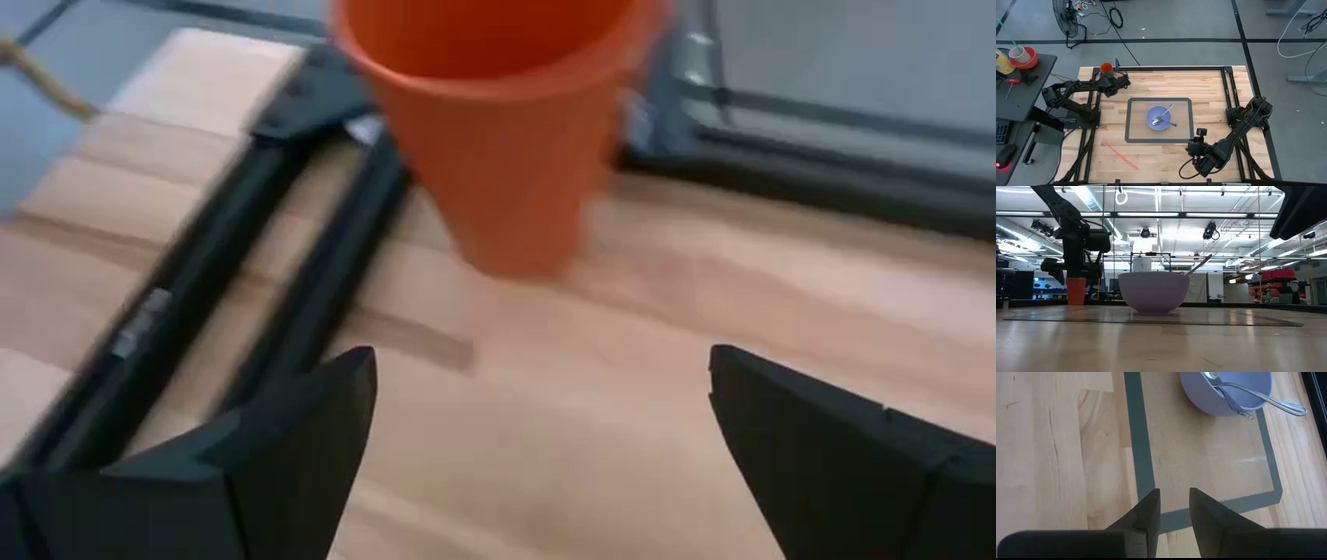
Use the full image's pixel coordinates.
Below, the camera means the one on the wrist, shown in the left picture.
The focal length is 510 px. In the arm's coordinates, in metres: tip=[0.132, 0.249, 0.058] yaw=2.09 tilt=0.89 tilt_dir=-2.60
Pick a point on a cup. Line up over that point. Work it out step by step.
Cup: at (500, 126)
Where the gripper would land: (538, 449)
Offset right in the picture: about -0.010 m
Offset up in the picture: about 0.051 m
Picture right, in the arm's axes = (cos(yaw), sin(yaw)) = (cos(2.09), sin(2.09)) = (-0.496, 0.868)
Picture up, in the arm's axes = (-sin(yaw), cos(yaw)) = (-0.868, -0.496)
Move = offset right * picture right + offset up * picture up = -0.010 * (-0.496, 0.868) + 0.051 * (-0.868, -0.496) = (-0.039, -0.034) m
Target = tip + move = (0.132, 0.249) + (-0.039, -0.034) = (0.093, 0.215) m
Distance to move = sqrt((-0.039)^2 + (-0.034)^2) = 0.052 m
Lined up before the move (within 0.02 m)? 0.052 >= 0.02, so no
